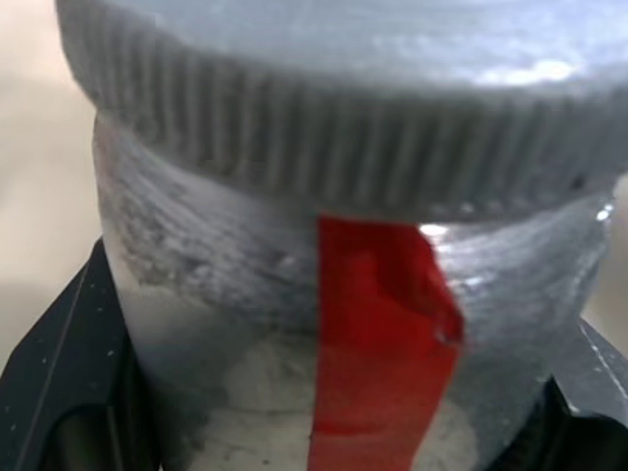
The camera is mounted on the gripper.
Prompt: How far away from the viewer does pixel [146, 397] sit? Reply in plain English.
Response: The camera is separated from pixel [146, 397] by 6.6 centimeters.

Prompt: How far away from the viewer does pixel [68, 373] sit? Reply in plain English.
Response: The camera is separated from pixel [68, 373] by 6.0 centimeters.

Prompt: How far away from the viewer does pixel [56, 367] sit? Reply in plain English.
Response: The camera is separated from pixel [56, 367] by 6.1 centimeters.

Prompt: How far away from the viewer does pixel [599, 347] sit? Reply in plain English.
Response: The camera is separated from pixel [599, 347] by 7.0 centimeters.

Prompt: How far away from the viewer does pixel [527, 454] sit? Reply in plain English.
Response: The camera is separated from pixel [527, 454] by 6.7 centimeters.

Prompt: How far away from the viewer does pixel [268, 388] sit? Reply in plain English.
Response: The camera is separated from pixel [268, 388] by 5.7 centimeters.

